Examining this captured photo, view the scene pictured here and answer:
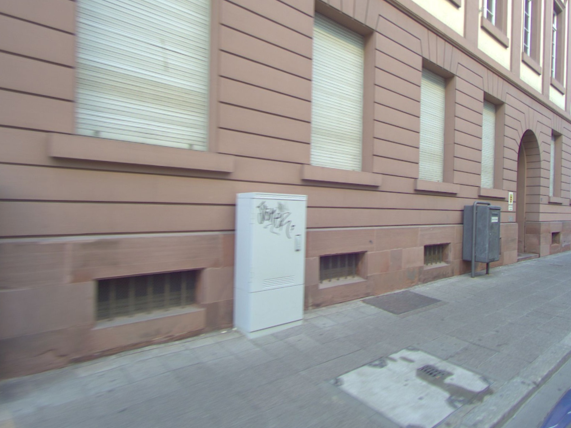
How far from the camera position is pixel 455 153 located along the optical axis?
728 centimetres

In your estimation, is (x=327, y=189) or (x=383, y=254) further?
(x=383, y=254)

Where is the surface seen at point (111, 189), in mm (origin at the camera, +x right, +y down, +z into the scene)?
(-1552, -216, 3239)

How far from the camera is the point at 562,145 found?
12328 millimetres

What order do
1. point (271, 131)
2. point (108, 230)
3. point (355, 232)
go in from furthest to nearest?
point (355, 232) → point (271, 131) → point (108, 230)

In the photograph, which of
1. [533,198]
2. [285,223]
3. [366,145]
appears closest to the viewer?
[285,223]

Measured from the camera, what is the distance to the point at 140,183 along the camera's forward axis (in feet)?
11.1

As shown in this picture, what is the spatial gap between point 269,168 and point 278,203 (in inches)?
23.3

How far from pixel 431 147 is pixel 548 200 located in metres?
6.89

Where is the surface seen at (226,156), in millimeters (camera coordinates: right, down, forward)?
(-637, -597, 3862)

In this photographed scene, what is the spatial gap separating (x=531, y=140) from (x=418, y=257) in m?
7.52

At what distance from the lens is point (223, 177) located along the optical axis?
13.0 ft

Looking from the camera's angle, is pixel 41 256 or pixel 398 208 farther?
pixel 398 208

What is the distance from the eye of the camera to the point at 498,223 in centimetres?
859

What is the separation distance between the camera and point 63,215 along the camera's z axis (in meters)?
3.01

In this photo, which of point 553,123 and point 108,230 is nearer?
point 108,230

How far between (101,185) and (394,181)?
4421 millimetres

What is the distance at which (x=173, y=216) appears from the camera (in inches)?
142

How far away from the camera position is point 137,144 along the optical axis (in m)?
3.31

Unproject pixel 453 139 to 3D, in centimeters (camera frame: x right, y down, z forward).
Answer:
(348, -149, 729)

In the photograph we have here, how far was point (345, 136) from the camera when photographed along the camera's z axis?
5.47 m

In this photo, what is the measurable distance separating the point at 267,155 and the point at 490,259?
223 inches

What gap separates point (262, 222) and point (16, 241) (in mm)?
2077
